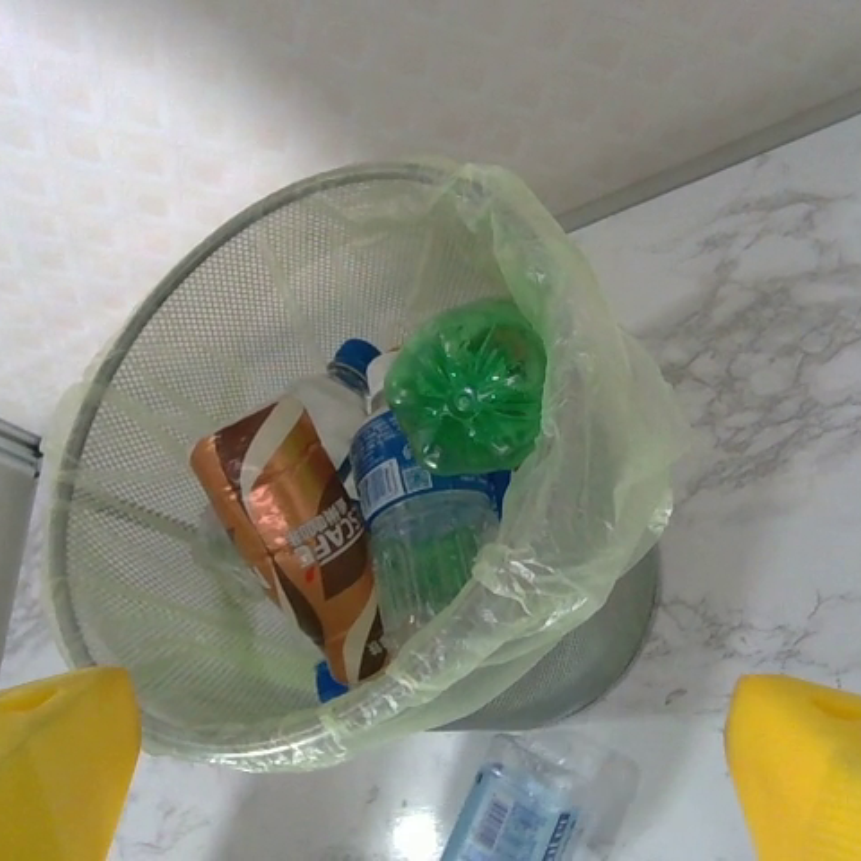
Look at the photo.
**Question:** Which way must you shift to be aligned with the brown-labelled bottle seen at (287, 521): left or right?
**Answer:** left

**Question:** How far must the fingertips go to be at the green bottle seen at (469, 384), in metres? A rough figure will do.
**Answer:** 0.16

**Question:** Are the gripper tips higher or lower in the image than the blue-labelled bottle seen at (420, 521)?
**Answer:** lower

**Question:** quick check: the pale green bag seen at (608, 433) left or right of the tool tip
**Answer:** right

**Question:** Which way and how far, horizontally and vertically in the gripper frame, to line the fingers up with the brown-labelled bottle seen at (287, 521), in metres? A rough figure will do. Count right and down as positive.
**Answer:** -0.06, 0.09

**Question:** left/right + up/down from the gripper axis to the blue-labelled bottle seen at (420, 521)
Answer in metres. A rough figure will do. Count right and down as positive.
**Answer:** -0.01, 0.09

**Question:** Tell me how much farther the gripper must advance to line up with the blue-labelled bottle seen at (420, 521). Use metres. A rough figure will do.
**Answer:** 0.20

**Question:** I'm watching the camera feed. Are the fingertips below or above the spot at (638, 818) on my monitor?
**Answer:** above

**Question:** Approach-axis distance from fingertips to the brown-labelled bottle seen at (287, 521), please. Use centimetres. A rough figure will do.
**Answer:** 20

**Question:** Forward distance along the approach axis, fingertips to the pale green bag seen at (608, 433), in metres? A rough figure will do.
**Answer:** 0.13

